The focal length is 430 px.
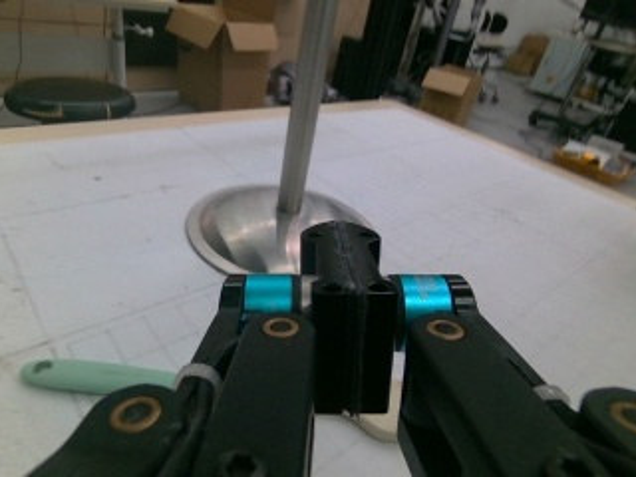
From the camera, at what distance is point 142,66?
2.540m

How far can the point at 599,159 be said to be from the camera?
2.608 metres

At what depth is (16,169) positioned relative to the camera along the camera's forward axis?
34.0cm

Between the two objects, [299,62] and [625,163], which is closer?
[299,62]

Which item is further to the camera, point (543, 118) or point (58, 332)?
point (543, 118)

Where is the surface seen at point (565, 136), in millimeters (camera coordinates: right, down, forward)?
(1846, -766, 3313)

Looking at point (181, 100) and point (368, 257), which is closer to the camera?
point (368, 257)

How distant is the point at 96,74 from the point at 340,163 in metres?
1.922

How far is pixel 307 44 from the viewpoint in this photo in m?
0.260

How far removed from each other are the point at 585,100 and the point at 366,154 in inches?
174.56

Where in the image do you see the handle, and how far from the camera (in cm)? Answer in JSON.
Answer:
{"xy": [86, 376], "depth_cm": 19.4}

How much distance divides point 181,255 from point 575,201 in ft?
1.470

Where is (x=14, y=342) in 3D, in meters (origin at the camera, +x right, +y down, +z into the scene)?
(-0.150, 0.052, 0.204)

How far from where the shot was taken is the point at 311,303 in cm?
8.1

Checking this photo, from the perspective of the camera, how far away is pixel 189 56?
2386mm

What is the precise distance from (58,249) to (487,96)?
175.58 inches

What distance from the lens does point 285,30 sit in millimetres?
2809

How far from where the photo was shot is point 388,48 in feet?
4.881
